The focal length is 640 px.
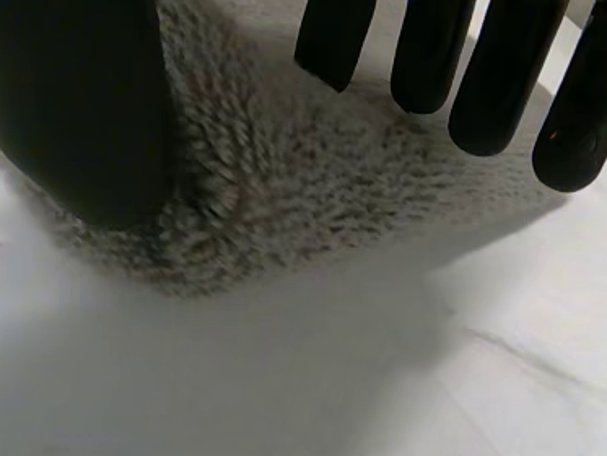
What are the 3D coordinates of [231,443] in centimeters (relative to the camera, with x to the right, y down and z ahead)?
(-1.3, 4.0, 12.3)

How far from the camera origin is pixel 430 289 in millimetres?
183

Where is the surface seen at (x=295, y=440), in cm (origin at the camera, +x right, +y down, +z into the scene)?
(-0.1, 4.2, 12.9)

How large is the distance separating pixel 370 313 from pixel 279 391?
38mm

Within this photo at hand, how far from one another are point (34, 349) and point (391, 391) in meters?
0.076

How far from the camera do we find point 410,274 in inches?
7.12

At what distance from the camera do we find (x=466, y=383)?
16.4 cm

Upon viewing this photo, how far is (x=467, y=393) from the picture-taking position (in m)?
0.162

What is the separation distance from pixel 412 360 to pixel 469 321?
3.1 cm

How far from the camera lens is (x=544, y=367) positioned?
0.185 meters

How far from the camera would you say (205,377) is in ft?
0.429

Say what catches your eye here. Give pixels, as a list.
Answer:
- towel (254, 150)

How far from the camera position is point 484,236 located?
0.216 m

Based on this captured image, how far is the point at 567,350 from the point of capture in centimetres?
19.6

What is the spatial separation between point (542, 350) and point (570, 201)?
108 millimetres
